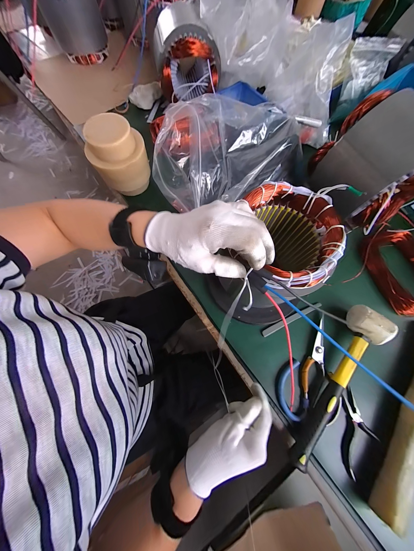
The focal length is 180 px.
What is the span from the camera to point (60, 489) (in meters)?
0.149

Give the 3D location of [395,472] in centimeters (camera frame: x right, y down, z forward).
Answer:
(27.7, 29.0, 25.7)

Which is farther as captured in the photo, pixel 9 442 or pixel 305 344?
pixel 305 344

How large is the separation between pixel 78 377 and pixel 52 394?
0.025m

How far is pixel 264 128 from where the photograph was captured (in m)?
0.342

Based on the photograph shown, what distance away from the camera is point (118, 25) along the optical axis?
0.648 m

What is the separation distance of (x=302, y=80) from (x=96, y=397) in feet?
2.359

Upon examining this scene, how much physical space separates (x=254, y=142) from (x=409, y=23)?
62.4cm

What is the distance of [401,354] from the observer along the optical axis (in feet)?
1.106

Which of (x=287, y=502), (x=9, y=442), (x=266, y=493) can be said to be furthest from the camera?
(x=266, y=493)

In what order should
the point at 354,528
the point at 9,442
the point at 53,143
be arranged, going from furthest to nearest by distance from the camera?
the point at 53,143
the point at 354,528
the point at 9,442

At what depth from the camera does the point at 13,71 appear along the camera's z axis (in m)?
1.219

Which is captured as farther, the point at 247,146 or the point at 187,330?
the point at 187,330

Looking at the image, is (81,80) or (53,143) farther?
(53,143)

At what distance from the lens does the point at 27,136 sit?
1576 millimetres

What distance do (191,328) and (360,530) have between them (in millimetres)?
916

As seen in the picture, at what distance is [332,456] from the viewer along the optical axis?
282 millimetres

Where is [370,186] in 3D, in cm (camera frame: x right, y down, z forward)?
(24.3, -13.2, 26.0)

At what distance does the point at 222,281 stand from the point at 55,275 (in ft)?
4.529

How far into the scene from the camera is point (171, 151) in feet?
1.313

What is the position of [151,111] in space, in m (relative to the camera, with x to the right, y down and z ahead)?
(-0.167, -0.494, 0.527)

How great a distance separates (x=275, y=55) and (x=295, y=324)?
2.112 feet

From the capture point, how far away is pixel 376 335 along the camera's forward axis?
0.963ft
